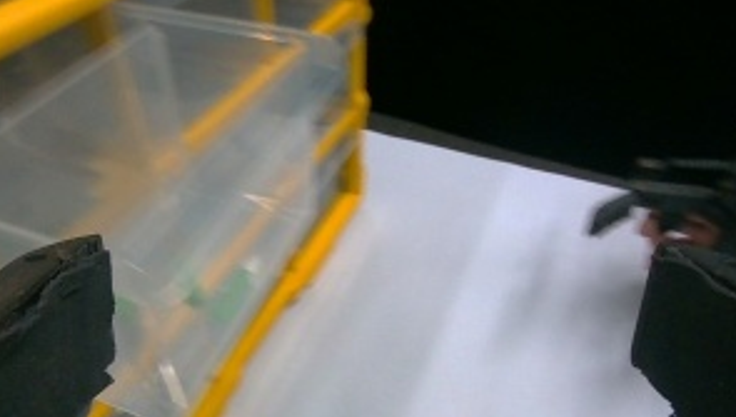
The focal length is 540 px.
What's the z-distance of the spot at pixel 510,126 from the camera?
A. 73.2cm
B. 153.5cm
B
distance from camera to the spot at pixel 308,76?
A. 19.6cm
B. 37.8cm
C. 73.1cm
A
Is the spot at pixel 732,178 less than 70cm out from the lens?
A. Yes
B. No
A
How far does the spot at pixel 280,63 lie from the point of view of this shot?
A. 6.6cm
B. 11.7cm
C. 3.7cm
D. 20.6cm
D
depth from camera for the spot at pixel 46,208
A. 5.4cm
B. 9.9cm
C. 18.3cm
C
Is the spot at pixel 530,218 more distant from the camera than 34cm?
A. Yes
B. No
A
